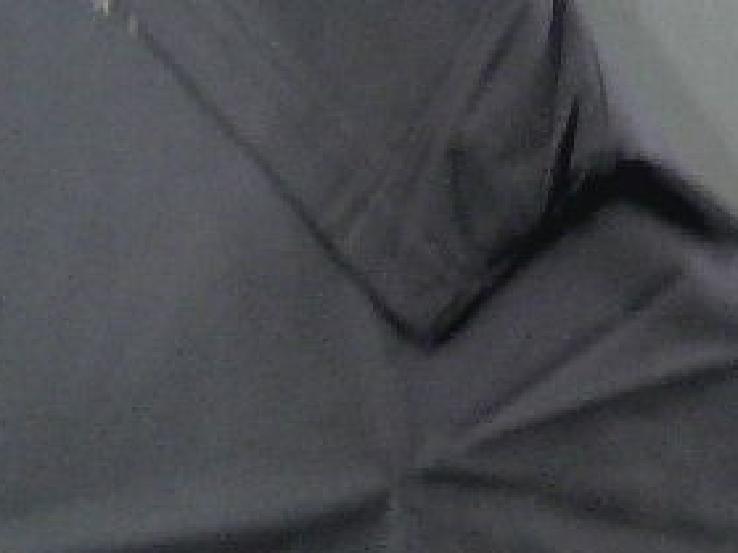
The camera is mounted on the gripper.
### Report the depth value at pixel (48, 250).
14.7in

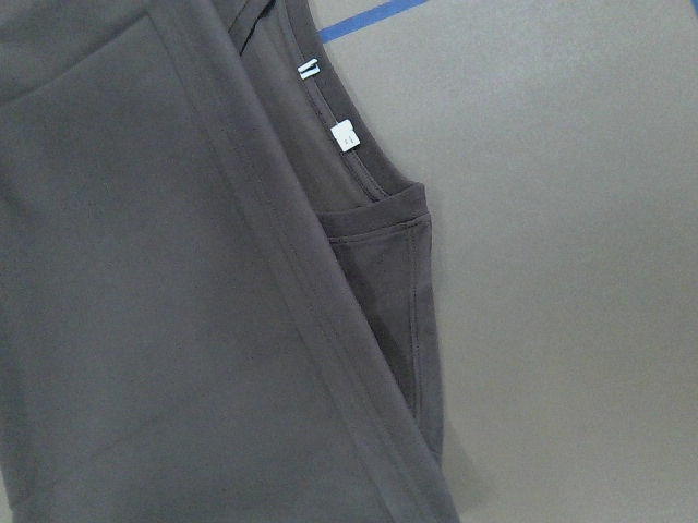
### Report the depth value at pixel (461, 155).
11.8in

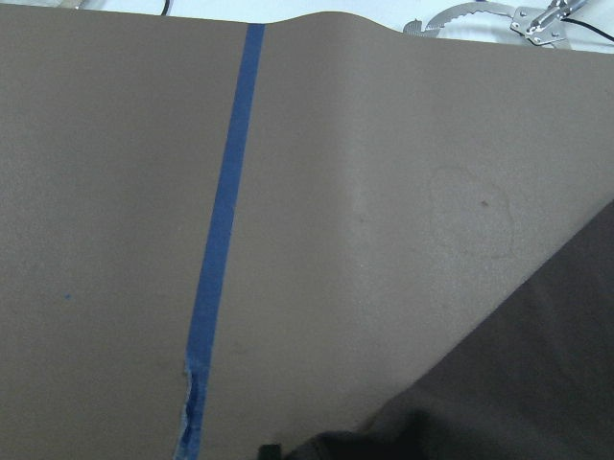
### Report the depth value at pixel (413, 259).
7.8in

